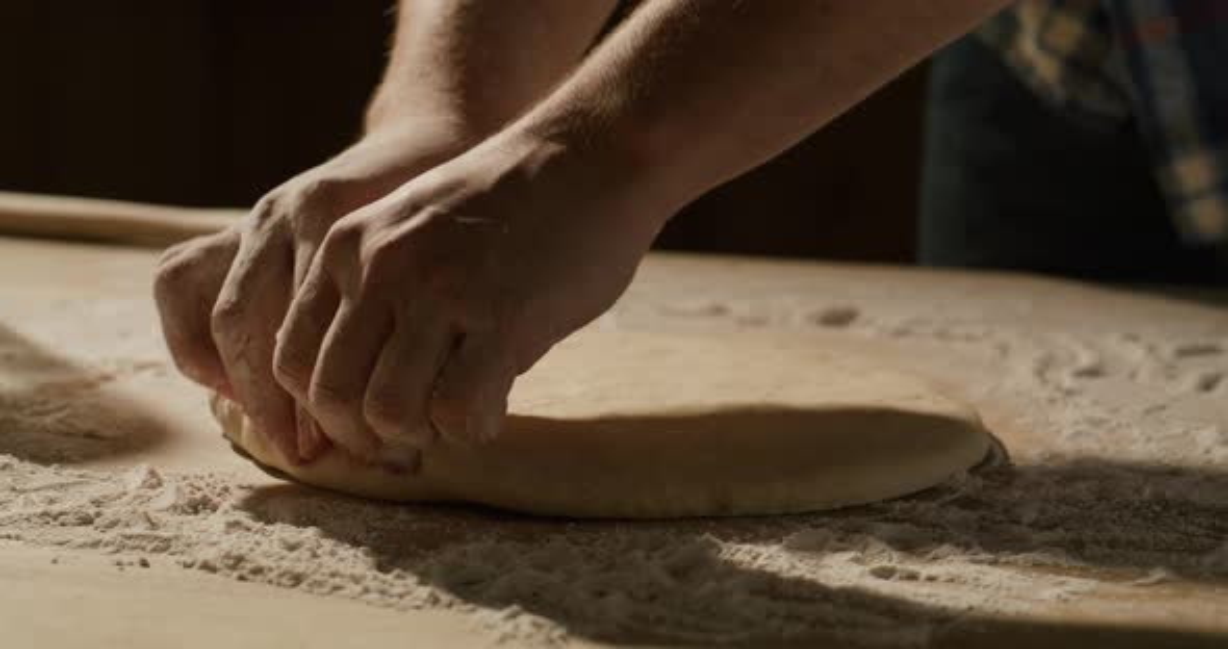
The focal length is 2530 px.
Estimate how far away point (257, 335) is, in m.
1.141
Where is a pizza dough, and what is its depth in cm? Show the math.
Pixel: (681, 431)
Edge pixels: (250, 456), (975, 419)
Size in pixels = sqrt((975 - 250)^2 + (456 - 419)^2) = 726 px
True size: about 34.0 cm
Depth = focal length * true size / size in pixels = 2530 * 34.0 / 726 = 118.5 cm
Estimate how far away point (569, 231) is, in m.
1.063
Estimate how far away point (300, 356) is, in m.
1.097
